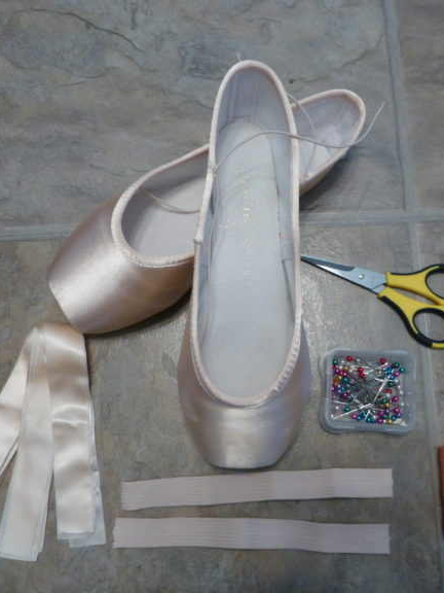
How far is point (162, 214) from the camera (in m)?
0.333
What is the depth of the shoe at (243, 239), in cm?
32.5
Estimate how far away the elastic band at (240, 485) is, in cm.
35.4
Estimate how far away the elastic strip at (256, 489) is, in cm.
35.4
